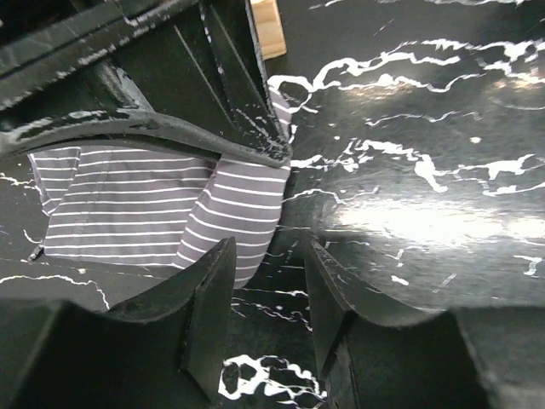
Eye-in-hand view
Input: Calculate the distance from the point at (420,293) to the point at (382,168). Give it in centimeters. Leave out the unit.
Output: 7.1
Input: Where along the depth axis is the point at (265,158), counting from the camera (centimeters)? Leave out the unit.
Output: 15.5
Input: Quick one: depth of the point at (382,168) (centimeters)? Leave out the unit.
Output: 18.7
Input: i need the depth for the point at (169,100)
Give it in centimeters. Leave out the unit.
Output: 11.3
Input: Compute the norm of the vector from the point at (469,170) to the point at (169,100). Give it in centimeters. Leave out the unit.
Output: 15.6
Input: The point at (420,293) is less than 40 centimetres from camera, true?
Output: Yes
